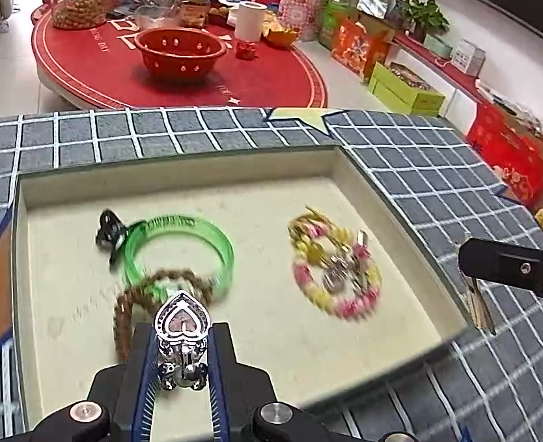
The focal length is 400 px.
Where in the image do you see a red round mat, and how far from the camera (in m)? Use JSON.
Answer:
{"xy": [179, 96], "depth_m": 0.703}

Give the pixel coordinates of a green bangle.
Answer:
[180,246]

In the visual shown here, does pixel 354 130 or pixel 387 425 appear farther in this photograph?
pixel 354 130

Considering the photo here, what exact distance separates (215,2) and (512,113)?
1.411 meters

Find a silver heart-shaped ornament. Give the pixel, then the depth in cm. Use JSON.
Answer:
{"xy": [183, 324], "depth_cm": 12.8}

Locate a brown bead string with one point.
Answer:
(131, 302)

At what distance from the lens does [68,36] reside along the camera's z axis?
851mm

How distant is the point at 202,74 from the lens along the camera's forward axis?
2.406ft

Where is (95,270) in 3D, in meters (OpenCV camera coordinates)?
(-0.119, 0.034, 0.253)

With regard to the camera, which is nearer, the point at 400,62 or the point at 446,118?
the point at 446,118

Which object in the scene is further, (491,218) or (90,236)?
(491,218)

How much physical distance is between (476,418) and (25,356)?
12.06 inches

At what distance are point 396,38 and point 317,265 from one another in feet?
7.424

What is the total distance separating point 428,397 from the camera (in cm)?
25.1

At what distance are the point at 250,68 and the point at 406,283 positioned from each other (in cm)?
69.0

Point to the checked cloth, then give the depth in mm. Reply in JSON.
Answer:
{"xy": [440, 165], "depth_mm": 498}

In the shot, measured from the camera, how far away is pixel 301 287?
0.943 feet

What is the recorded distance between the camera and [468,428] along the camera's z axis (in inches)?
9.42

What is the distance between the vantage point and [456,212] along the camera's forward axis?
430 mm

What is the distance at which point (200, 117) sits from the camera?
434 mm

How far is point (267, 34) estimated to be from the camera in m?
1.002

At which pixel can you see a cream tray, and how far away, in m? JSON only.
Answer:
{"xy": [62, 204], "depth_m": 0.285}

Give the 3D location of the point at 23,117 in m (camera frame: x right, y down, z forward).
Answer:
(-0.259, -0.114, 0.358)
